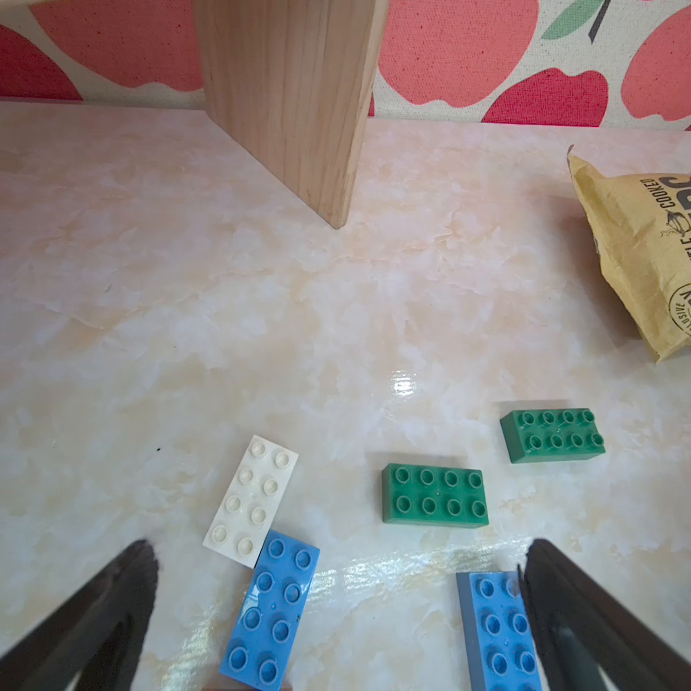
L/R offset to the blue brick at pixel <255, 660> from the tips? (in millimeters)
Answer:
44 left
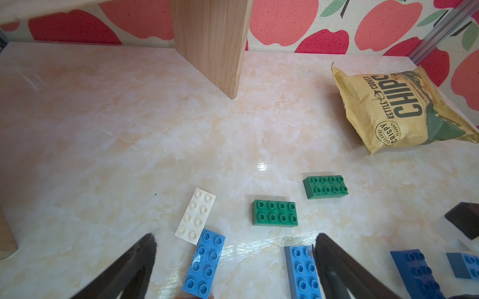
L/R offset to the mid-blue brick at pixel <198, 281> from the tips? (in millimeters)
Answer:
44 left
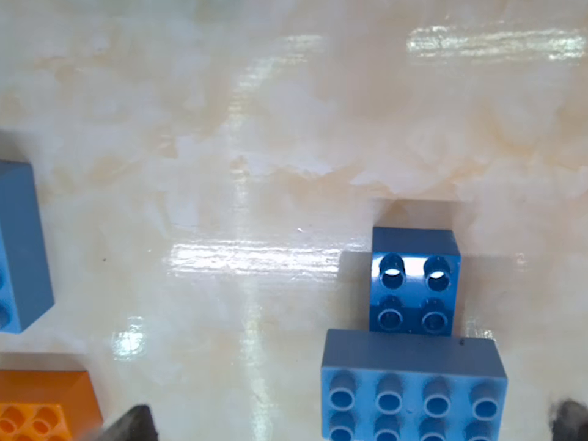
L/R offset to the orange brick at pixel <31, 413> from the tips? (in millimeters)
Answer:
144 left
